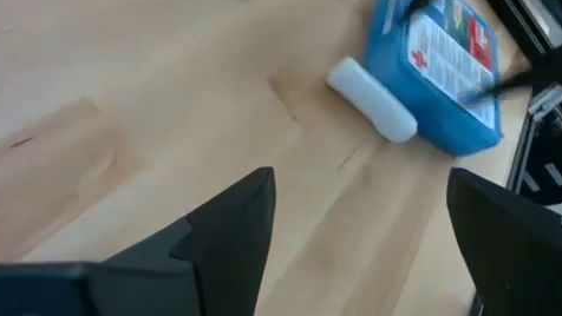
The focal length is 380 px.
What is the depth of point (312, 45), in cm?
31.5
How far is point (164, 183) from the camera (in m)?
0.202
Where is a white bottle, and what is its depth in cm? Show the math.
Location: (352, 80)
Endpoints: (336, 66), (411, 137)
Size in the image = sqrt((411 - 336)^2 + (137 - 66)^2) = 103 px
Real size ≈ 8.2 cm
Distance from the camera = focal length * real size / size in the image = 380 * 8.2 / 103 = 30.3 cm
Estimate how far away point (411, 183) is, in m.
0.345
